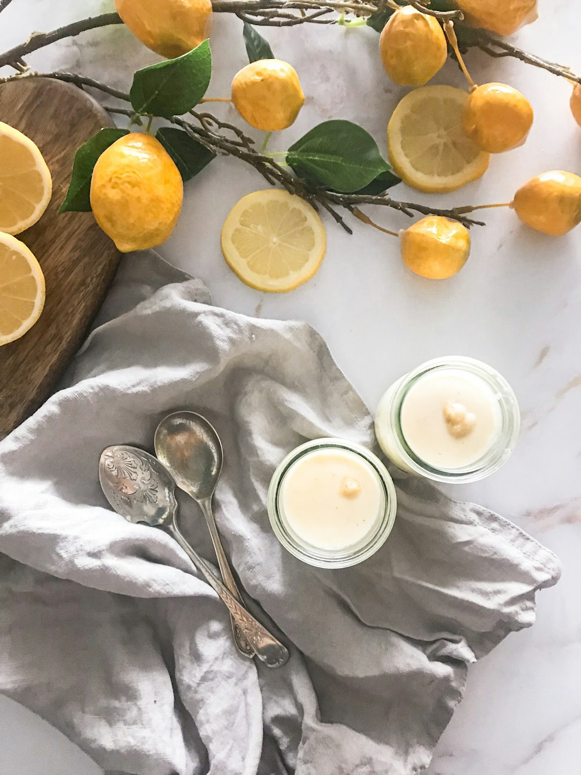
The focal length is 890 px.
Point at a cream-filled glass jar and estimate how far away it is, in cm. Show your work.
Location: (449, 420)
Opposite edges: (375, 426), (519, 414)
Apparent size = √((519 - 375)² + (426 - 414)²) = 144 px
Physical size ≈ 7.6 cm
Depth = focal length · physical size / apparent size = 890 · 7.6 / 144 = 47.0 cm
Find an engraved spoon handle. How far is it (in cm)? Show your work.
Location: (227, 577)
Opposite edges: (205, 499), (247, 656)
Apparent size = √((247 - 205)² + (656 - 499)²) = 163 px
Physical size ≈ 8.9 cm
Depth = focal length · physical size / apparent size = 890 · 8.9 / 163 = 48.6 cm
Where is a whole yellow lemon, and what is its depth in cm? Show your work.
Location: (136, 193)
Opposite edges: (134, 132), (139, 249)
Apparent size = √((139 - 134)² + (249 - 132)²) = 117 px
Physical size ≈ 5.8 cm
Depth = focal length · physical size / apparent size = 890 · 5.8 / 117 = 44.1 cm
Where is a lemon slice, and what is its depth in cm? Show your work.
Location: (434, 141)
Opposite edges: (415, 89), (451, 190)
Apparent size = √((451 - 415)² + (190 - 89)²) = 107 px
Physical size ≈ 5.9 cm
Depth = focal length · physical size / apparent size = 890 · 5.9 / 107 = 49.1 cm
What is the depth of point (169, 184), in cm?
45.4
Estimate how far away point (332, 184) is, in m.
0.488
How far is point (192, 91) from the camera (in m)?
0.455
